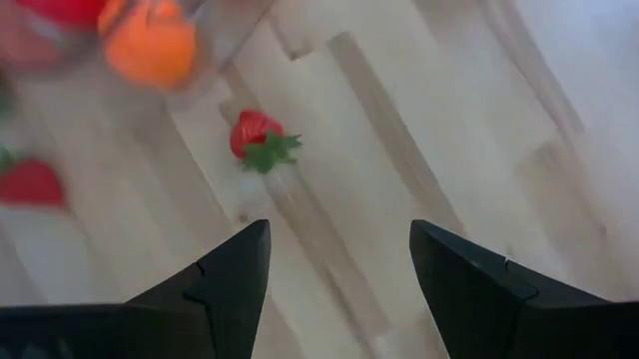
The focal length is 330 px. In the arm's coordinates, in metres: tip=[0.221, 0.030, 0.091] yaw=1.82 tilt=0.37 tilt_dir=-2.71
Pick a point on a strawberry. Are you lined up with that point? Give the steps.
Strawberry: pixel (263, 146)
Spot straight below the gripper: (346, 208)
Gap right in the image ≈ -0.048 m
Gap up in the image ≈ 0.038 m
Image right, in the arm's axes = (cos(yaw), sin(yaw)) = (cos(1.82), sin(1.82)) = (-0.247, 0.969)
Image up, in the arm's axes = (-sin(yaw), cos(yaw)) = (-0.969, -0.247)
Move = gap right × image right + gap up × image up = -0.048 × (-0.247, 0.969) + 0.038 × (-0.969, -0.247) = (-0.025, -0.056) m
New position = tip + move = (0.221, 0.030) + (-0.025, -0.056) = (0.196, -0.026) m
Distance to move = √((-0.025)² + (-0.056)²) = 0.061 m
Lined up (within 0.02 m)? 0.061 ≥ 0.02, so no
